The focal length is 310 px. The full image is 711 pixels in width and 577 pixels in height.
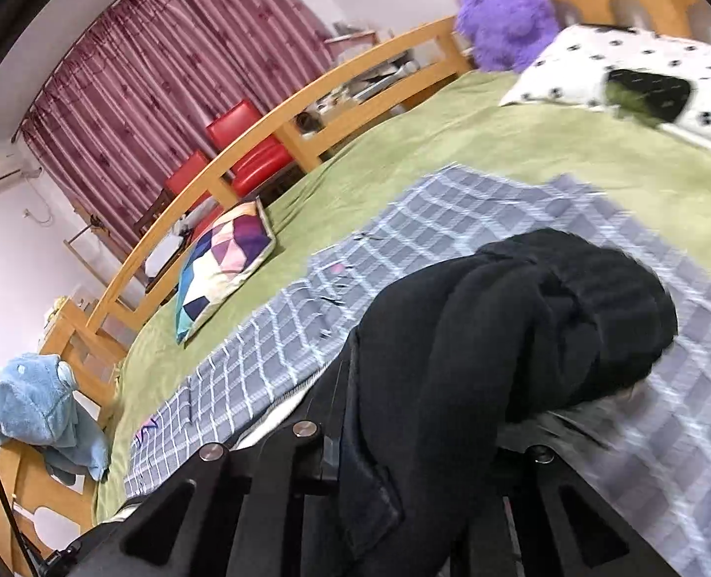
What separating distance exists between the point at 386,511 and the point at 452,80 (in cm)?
120.2

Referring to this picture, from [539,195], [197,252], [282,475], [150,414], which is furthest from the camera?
[197,252]

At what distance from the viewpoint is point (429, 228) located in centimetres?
41.1

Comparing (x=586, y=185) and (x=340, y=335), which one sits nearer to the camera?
(x=586, y=185)

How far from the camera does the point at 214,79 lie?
1634 millimetres

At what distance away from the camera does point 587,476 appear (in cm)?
13.4

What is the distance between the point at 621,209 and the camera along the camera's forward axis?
8.39 inches

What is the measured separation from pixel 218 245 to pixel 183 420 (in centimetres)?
42.5

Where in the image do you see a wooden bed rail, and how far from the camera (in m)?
[252, 139], 0.821 m

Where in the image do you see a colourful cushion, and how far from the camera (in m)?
[227, 262], 0.682 m

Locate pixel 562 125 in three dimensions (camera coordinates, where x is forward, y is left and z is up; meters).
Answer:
(0.410, -0.376, 0.306)

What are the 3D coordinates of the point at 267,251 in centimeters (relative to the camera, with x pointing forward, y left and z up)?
(66.6, 19.8, 8.3)

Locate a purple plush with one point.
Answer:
(507, 15)

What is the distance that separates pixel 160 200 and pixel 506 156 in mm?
2308

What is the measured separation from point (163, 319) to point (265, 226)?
21.59 inches

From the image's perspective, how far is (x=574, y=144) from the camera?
36.2 cm

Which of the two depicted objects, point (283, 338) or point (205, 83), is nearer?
point (283, 338)

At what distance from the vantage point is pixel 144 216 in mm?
1929

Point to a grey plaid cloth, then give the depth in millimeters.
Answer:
(420, 213), 447 millimeters

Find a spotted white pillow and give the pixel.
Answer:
(668, 69)

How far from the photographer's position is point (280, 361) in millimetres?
409

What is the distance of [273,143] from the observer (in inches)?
69.86

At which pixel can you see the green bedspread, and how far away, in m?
[519,134], 0.466 m
